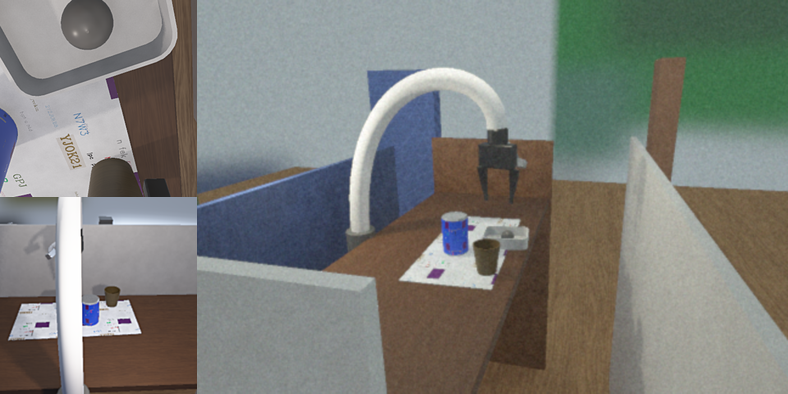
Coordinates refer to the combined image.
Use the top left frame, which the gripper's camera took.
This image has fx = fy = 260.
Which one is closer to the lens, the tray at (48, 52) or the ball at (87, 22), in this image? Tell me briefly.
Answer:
The ball, I think.
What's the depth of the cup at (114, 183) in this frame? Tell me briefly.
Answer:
It's roughly 27.0 centimeters from the lens.
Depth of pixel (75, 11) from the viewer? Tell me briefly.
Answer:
I'd say 18.2 centimeters.
